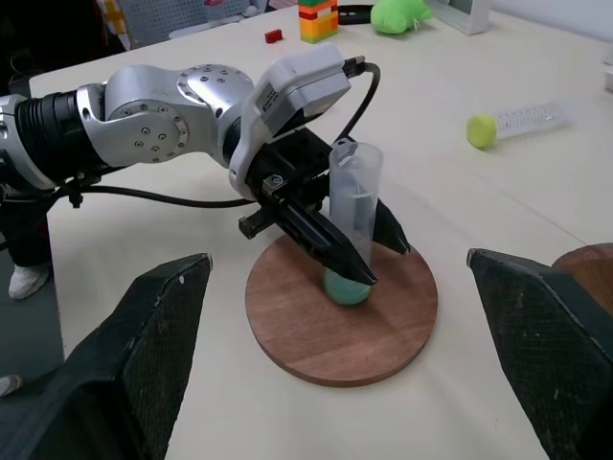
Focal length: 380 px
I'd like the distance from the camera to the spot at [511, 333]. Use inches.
3.2 inches
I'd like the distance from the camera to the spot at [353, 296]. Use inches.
10.2 inches
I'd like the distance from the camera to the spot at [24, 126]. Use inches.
9.6 inches
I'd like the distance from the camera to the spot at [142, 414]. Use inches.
2.4 inches
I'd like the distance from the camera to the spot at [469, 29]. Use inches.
24.3 inches
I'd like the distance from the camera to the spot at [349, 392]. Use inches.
9.3 inches
